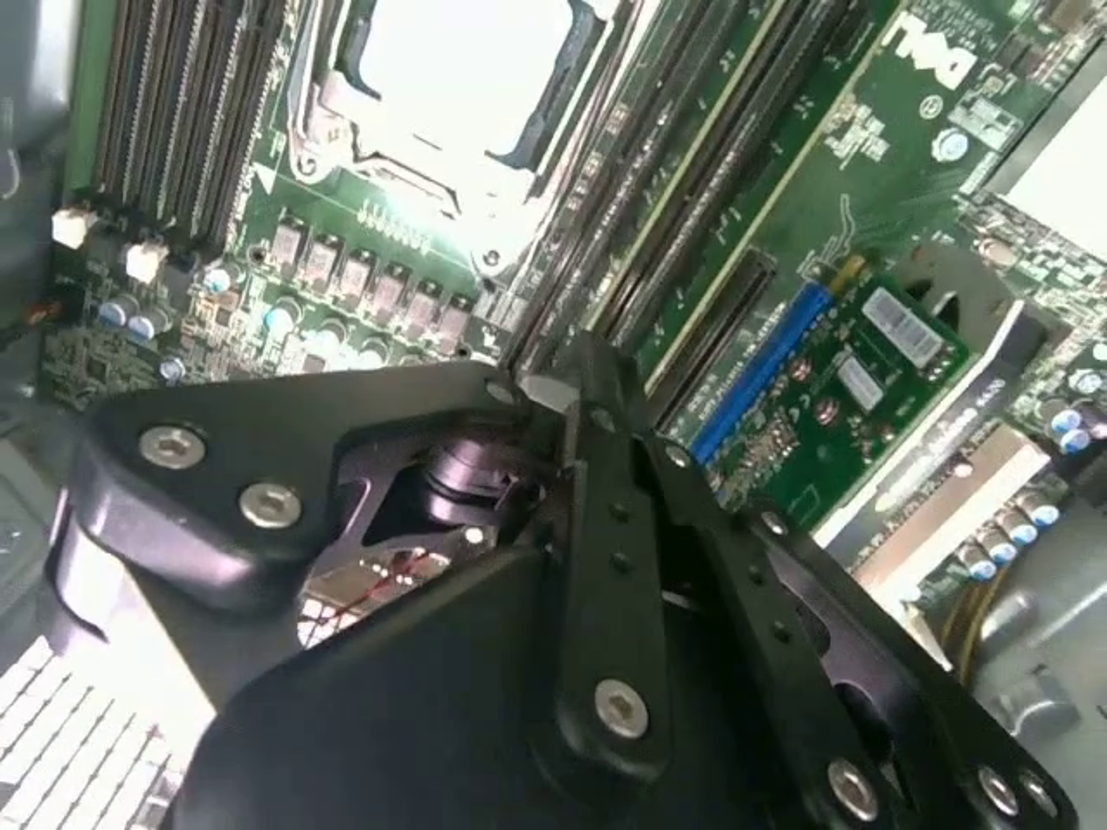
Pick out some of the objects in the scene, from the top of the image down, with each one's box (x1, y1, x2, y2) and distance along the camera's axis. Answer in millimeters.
black RAM slot: [201, 0, 285, 252]; 190 mm
black RAM slot: [137, 0, 199, 218]; 174 mm
black RAM slot: [524, 0, 747, 370]; 168 mm
black RAM slot: [99, 0, 152, 204]; 171 mm
black RAM slot: [173, 0, 244, 227]; 178 mm
green computer motherboard: [40, 0, 1107, 543]; 190 mm
black RAM slot: [607, 0, 848, 351]; 166 mm
white plastic connector: [52, 208, 95, 251]; 181 mm
white plastic connector: [125, 240, 168, 285]; 185 mm
black RAM slot: [647, 251, 777, 432]; 212 mm
cylindrical capacitor: [99, 294, 140, 327]; 204 mm
cylindrical capacitor: [263, 296, 303, 339]; 207 mm
cylindrical capacitor: [128, 308, 173, 341]; 206 mm
cylindrical capacitor: [358, 337, 389, 370]; 210 mm
cylindrical capacitor: [1040, 398, 1081, 437]; 205 mm
cylindrical capacitor: [1074, 401, 1107, 441]; 204 mm
cylindrical capacitor: [1015, 489, 1060, 527]; 222 mm
cylindrical capacitor: [995, 510, 1038, 546]; 226 mm
cylindrical capacitor: [976, 527, 1019, 565]; 231 mm
cylindrical capacitor: [955, 541, 998, 581]; 237 mm

